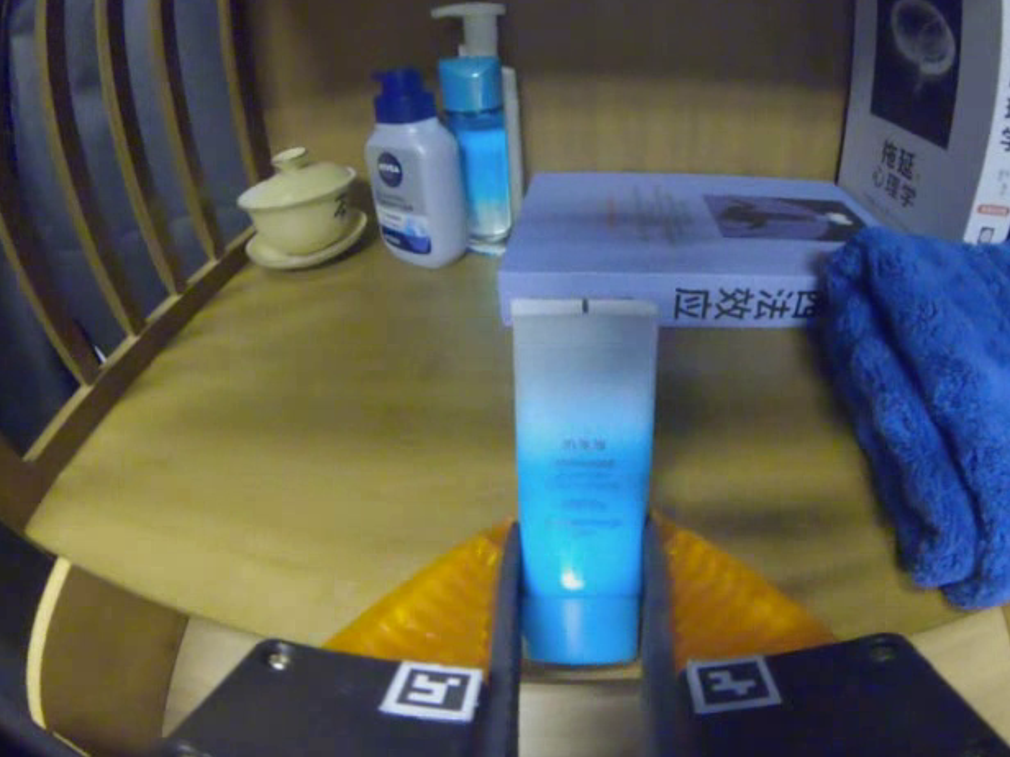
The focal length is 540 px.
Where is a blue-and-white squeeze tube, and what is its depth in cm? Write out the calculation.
Pixel: (584, 453)
Edge pixels: (518, 481), (648, 481)
Size in the image = 648 − 518 = 130 px
Actual size ≈ 3.1 cm
Distance from the camera = focal length × actual size / size in the image = 540 × 3.1 / 130 = 12.9 cm
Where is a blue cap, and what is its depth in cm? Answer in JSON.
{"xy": [405, 105], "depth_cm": 26.7}
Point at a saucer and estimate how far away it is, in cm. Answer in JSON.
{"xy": [312, 256], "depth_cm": 32.3}
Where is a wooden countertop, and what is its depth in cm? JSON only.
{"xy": [309, 438], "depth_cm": 20.5}
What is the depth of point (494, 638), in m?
0.08
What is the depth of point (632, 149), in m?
0.37
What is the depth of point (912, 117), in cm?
25.8
